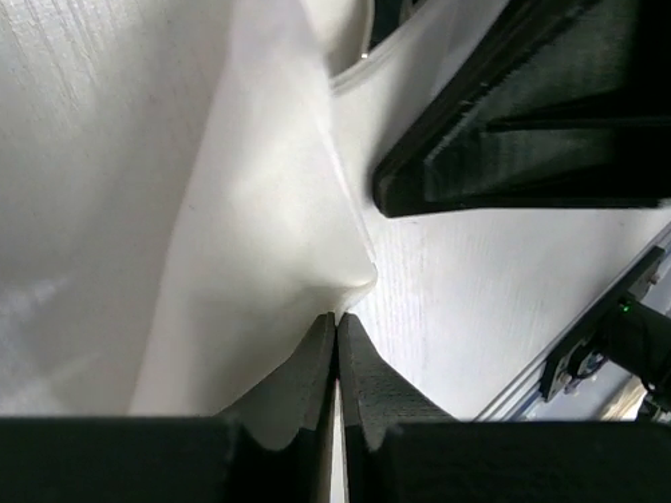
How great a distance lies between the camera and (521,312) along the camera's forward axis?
353 millimetres

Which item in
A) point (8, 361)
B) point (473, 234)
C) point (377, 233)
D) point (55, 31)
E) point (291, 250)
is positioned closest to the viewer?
point (55, 31)

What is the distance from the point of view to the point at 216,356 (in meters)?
0.16

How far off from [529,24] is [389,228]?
0.09m

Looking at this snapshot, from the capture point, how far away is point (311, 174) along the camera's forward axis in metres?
0.15

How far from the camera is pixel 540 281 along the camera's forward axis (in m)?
0.35

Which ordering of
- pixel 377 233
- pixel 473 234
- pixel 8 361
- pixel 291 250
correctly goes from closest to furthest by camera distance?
pixel 8 361, pixel 291 250, pixel 377 233, pixel 473 234

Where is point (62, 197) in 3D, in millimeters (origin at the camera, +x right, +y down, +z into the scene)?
(-60, -12, 115)

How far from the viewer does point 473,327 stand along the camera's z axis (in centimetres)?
30.7

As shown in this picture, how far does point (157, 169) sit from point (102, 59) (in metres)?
0.03

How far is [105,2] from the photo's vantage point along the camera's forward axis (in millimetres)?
104

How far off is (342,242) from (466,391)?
23.0 cm

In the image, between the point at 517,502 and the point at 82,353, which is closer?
the point at 517,502

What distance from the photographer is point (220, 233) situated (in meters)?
0.14

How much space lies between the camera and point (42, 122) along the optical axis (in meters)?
0.11

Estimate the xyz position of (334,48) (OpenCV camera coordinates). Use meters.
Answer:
(0.000, -0.053, 0.140)

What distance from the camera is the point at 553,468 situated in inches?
1.20

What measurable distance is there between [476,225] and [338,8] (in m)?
0.14

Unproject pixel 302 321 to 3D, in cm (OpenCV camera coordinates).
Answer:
(-1.0, 2.2, 16.3)

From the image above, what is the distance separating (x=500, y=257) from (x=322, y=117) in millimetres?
175

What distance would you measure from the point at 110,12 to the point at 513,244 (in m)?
0.24

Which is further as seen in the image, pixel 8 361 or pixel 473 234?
pixel 473 234

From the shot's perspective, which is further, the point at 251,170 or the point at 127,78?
the point at 251,170
